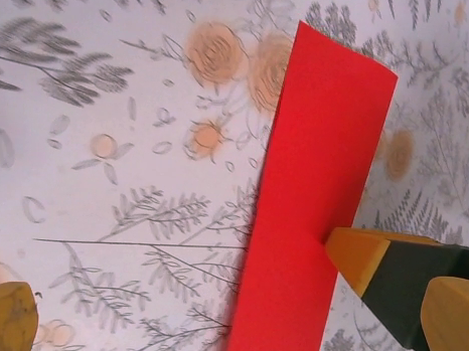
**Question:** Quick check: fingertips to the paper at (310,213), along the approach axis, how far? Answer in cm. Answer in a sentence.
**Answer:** Projected onto the approach axis, the distance from the fingertips to the paper at (310,213) comes to 13.2 cm.

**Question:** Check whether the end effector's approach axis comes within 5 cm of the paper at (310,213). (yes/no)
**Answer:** No.

